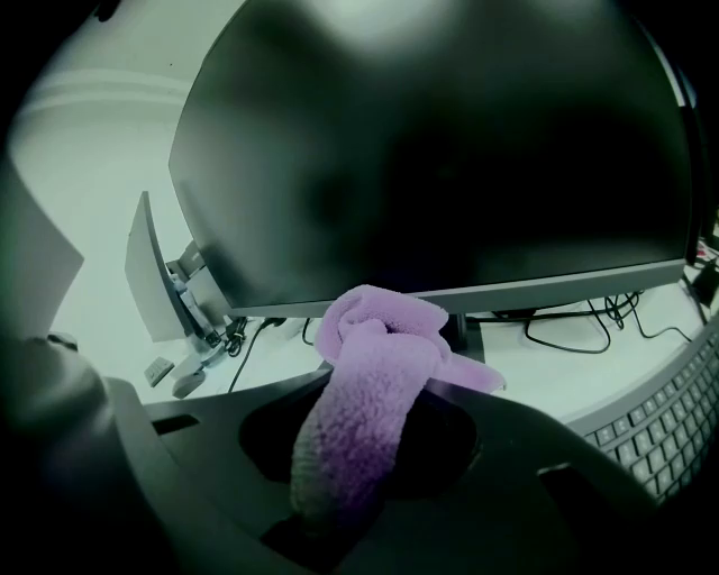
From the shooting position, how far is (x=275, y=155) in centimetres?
9.4

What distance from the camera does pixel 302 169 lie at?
9.4 centimetres

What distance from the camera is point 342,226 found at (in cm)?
10.5

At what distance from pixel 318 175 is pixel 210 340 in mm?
493

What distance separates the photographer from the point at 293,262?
0.139m

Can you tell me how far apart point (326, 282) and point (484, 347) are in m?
0.195

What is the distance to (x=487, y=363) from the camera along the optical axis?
0.500 feet

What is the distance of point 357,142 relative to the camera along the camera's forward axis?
2.92 inches

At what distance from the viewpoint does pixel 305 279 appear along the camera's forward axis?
144 mm

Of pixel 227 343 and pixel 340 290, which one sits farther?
pixel 227 343

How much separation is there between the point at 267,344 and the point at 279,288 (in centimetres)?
28.2

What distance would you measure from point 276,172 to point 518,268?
0.539 ft

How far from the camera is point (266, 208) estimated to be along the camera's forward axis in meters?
0.122

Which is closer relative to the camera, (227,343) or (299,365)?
(299,365)

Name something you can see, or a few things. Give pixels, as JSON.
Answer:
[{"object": "fluffy purple cloth", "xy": [370, 382]}]

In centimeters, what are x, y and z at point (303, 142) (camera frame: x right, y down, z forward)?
(-3.5, -8.9, 8.4)

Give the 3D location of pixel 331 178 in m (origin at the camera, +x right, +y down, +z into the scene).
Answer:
(-0.017, -0.065, 0.090)
